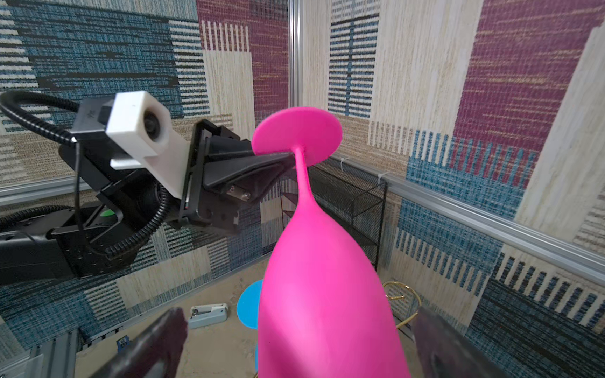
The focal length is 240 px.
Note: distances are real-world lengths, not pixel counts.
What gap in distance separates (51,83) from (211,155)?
20.78 inches

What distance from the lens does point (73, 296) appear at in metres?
0.62

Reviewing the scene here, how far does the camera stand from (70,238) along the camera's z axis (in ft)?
0.78

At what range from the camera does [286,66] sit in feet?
2.55

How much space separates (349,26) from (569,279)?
647 mm

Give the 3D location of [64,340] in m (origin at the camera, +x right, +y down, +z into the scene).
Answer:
(-0.635, 0.376, 0.623)

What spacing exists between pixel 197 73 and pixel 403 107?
528 mm

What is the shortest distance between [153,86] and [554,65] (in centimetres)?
76.9

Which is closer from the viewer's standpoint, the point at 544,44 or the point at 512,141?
the point at 544,44

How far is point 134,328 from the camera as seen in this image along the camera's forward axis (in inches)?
26.20

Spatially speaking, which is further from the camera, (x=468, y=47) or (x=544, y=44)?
(x=468, y=47)

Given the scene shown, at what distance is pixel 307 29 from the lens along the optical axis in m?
0.71

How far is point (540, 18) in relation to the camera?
1.125 feet

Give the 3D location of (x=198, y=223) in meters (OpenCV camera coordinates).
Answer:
(-0.090, 0.028, 0.204)

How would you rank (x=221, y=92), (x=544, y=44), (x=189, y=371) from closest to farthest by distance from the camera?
1. (x=544, y=44)
2. (x=189, y=371)
3. (x=221, y=92)

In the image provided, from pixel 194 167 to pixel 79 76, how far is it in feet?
1.67

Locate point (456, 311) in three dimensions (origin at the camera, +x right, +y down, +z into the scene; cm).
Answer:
(37.1, 27.5, 57.3)

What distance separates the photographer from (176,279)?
0.79 meters

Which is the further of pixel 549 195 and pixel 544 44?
pixel 549 195

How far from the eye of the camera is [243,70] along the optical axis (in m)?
0.69

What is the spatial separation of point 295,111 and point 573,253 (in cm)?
47.1

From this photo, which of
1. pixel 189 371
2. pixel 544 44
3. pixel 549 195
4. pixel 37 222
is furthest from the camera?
pixel 189 371

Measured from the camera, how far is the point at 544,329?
447 mm
